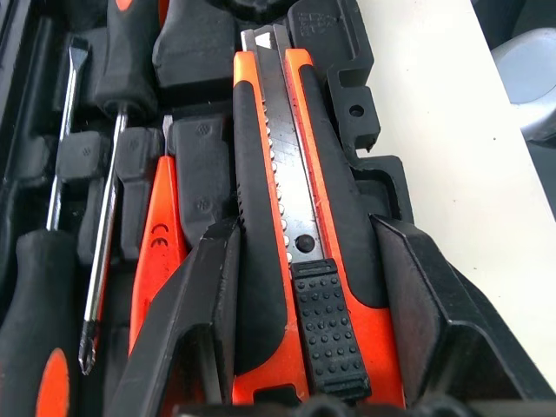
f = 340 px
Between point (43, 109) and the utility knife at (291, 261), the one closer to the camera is the utility knife at (291, 261).
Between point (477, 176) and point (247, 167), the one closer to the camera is point (247, 167).
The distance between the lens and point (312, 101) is 4.5 inches.
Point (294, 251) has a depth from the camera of 4.0 inches.
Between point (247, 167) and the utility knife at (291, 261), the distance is 1.3 inches.
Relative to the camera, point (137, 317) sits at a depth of 3.8 inches.
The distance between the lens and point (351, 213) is 4.1 inches.
